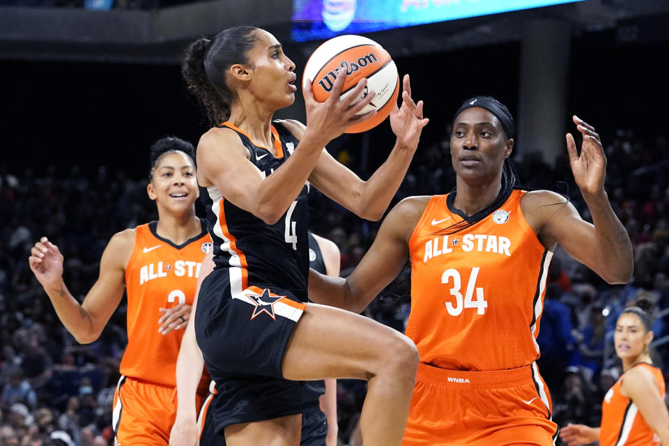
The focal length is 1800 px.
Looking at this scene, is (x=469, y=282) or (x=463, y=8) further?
(x=463, y=8)

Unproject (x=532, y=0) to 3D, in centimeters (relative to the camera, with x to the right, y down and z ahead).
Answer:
(267, -300, 2434)

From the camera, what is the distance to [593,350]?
16.6 metres

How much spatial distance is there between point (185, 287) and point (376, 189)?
280cm

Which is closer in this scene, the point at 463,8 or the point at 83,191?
the point at 463,8

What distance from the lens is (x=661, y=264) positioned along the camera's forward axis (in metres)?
18.2

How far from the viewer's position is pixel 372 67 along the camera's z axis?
614cm

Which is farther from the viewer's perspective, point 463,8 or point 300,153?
point 463,8

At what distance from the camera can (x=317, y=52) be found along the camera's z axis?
6266 millimetres

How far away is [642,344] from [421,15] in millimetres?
16656

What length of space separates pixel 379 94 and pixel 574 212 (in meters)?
1.09

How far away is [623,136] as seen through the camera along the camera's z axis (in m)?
26.2

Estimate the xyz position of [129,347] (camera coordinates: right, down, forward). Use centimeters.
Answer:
(-100, 60, 877)

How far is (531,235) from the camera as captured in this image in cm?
686

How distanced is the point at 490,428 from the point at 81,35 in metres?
26.1

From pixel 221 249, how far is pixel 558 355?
9.63m

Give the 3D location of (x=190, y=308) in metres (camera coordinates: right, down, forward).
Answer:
(-0.67, 0.39, 8.34)

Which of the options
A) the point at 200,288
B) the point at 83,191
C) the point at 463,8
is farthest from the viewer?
the point at 83,191

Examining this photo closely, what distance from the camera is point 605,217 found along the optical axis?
6.29 m

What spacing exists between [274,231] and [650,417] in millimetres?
4588

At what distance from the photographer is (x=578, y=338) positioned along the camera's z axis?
16.4m

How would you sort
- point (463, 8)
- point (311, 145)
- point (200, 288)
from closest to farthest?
point (311, 145) < point (200, 288) < point (463, 8)

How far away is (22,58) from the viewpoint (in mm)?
33625
